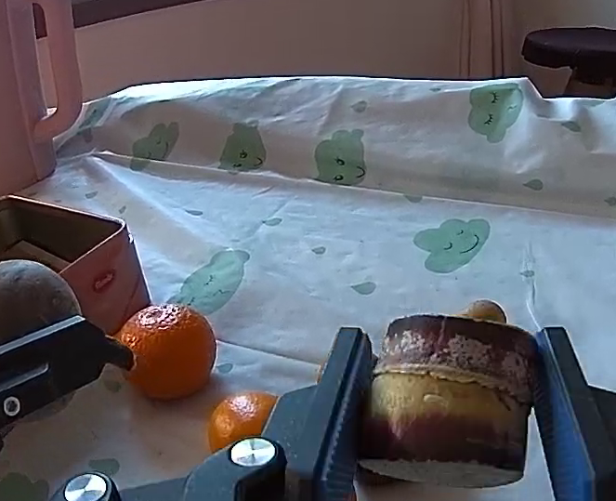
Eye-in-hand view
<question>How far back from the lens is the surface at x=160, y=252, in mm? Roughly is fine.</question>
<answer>Depth: 371 millimetres.</answer>
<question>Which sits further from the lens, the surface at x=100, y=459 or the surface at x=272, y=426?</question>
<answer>The surface at x=100, y=459 is deeper.</answer>
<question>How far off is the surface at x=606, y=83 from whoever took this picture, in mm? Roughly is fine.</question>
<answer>1760 millimetres or so.</answer>
